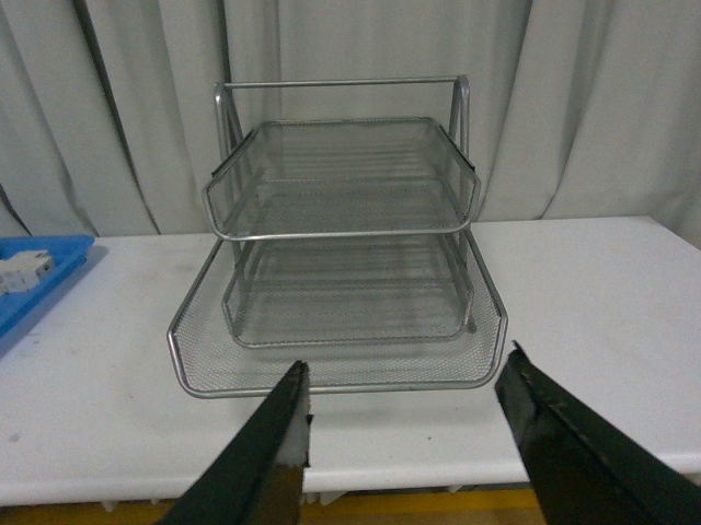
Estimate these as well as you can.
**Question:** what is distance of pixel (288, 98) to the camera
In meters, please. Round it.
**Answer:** 0.63 meters

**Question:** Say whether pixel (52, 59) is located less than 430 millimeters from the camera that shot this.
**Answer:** no

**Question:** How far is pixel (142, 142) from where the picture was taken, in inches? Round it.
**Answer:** 26 inches

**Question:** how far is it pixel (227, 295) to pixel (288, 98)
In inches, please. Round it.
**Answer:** 13 inches

